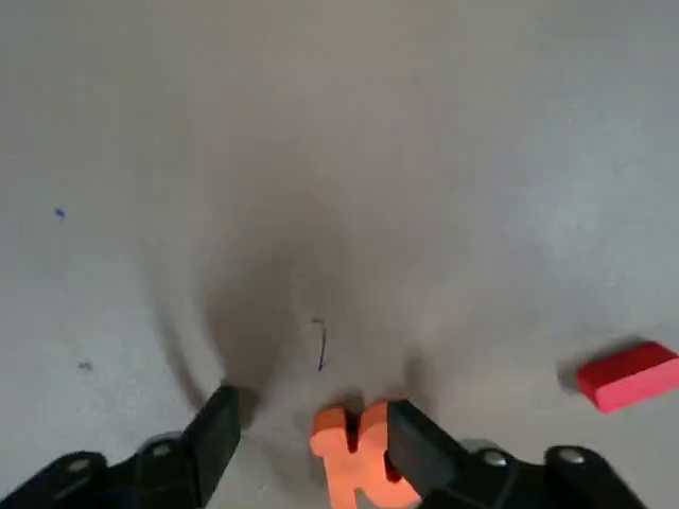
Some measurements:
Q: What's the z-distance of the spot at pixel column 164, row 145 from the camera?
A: Its depth is about 133 mm.
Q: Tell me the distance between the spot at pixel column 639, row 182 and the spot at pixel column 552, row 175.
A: roughly 30 mm
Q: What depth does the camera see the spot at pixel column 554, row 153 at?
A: Close to 135 mm.
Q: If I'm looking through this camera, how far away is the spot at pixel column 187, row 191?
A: It's 136 mm away.
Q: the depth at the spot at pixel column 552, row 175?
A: Somewhere near 137 mm.
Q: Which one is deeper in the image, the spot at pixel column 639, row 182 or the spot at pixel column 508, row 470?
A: The spot at pixel column 639, row 182 is the more distant one.
